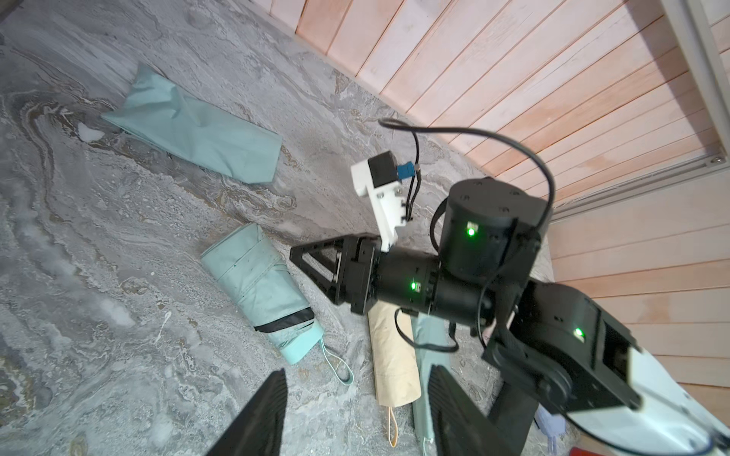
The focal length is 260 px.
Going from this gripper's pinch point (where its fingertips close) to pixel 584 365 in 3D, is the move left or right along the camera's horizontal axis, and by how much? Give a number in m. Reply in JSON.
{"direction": "right", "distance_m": 0.138}

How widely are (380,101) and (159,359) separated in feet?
1.71

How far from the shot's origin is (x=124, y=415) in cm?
22.6

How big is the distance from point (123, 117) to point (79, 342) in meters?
0.22

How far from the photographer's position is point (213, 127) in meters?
0.33

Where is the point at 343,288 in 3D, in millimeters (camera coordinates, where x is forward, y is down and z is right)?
(227, 46, -13)

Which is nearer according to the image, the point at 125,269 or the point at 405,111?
the point at 125,269

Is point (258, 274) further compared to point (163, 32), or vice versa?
point (163, 32)

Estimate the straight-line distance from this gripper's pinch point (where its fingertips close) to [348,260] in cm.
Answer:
13.3

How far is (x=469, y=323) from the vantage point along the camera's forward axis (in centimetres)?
20.2

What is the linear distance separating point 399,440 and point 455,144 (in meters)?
0.58

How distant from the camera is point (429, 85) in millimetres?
531

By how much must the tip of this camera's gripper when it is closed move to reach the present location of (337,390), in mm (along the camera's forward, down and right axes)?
(230, 137, -27)

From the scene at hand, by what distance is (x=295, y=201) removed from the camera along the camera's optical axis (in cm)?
36.8

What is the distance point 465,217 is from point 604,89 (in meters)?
0.59

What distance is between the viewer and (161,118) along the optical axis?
294mm

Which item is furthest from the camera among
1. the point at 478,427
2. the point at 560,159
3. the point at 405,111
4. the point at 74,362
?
the point at 560,159

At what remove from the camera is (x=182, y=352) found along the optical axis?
25.8 centimetres

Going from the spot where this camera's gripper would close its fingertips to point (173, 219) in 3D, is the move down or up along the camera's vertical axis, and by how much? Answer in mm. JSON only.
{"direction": "up", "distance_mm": 65}

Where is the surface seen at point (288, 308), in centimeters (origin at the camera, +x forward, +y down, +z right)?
(28.8, 7.9, -7.8)

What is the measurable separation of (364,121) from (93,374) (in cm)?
47.6

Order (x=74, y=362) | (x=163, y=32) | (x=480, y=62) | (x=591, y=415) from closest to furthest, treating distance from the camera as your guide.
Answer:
(x=591, y=415) < (x=74, y=362) < (x=163, y=32) < (x=480, y=62)

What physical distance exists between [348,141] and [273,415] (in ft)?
1.39

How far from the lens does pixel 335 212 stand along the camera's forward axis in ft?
1.30

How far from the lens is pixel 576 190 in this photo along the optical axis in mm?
760

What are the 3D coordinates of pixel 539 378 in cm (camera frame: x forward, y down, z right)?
(16.6, 8.8, 11.8)

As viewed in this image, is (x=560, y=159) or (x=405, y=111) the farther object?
(x=560, y=159)
